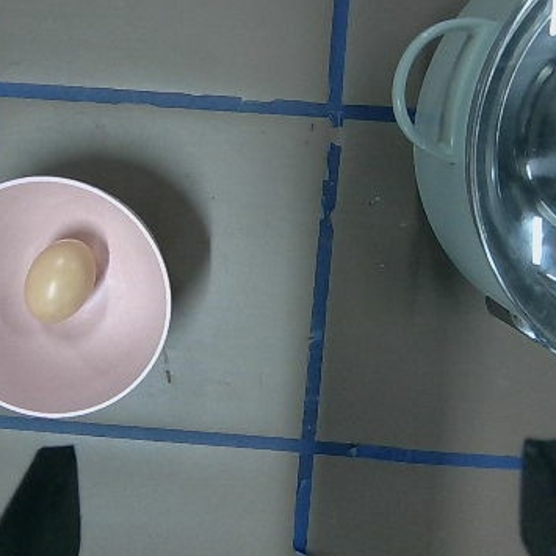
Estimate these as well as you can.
**Question:** Identify the direction, left or right, in which the egg must move to be horizontally centred in the picture.
**Answer:** Right.

**Question:** If the gripper were moved 0.6 m forward, would its fingertips stop short of the egg? True or false?
**Answer:** False.

